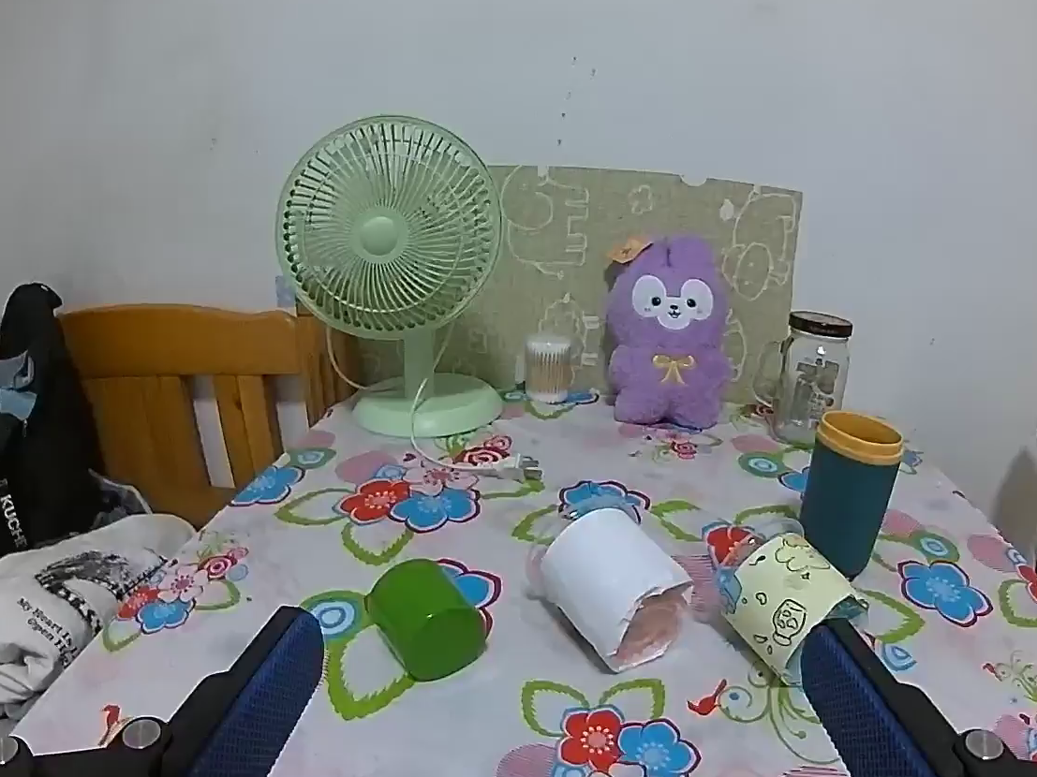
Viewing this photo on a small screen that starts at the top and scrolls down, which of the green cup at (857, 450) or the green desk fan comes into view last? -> the green cup
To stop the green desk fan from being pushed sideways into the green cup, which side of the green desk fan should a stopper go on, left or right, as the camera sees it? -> right
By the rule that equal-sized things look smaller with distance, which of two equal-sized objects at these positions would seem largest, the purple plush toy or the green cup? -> the green cup
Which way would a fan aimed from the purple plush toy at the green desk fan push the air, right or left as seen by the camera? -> left
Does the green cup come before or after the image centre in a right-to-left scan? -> before
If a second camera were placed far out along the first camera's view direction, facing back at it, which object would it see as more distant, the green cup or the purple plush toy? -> the green cup
